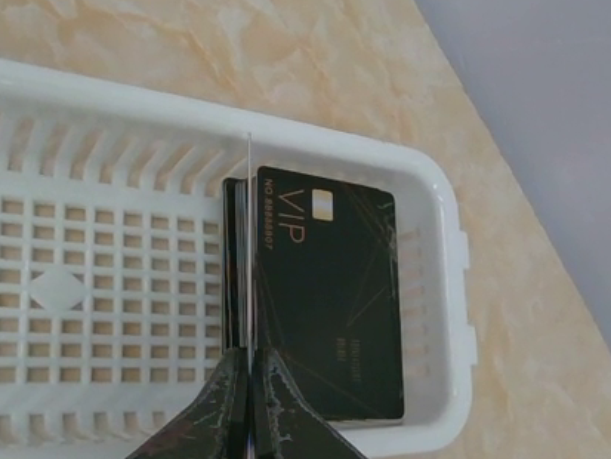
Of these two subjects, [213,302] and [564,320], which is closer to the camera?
[213,302]

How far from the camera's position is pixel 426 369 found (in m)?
0.230

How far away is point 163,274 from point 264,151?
5.3 cm

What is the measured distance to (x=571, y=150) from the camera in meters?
0.312

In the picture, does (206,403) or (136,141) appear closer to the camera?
(206,403)

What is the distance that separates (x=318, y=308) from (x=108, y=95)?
0.319 feet

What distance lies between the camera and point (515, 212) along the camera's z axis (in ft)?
1.061

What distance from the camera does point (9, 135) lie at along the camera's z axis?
0.600 feet

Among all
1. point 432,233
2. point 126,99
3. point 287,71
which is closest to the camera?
point 126,99

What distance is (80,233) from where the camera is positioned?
0.203 m

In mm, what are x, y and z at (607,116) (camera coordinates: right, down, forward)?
(132, -49, 292)

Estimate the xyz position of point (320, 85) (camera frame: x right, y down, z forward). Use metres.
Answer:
(0.006, -0.060, 0.275)

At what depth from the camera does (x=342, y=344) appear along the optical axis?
0.728 feet

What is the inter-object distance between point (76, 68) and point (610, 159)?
0.763ft

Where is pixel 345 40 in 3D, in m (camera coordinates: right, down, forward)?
(0.017, -0.082, 0.289)

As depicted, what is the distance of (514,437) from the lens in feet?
0.946

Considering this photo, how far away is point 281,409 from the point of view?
4.12 inches

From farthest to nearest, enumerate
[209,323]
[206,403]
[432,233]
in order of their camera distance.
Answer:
[432,233]
[209,323]
[206,403]

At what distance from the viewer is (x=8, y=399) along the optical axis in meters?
0.178

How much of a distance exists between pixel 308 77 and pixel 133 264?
0.371 ft

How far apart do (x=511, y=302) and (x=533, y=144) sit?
79mm

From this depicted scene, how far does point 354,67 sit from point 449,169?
0.065 metres

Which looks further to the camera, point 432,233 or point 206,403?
point 432,233
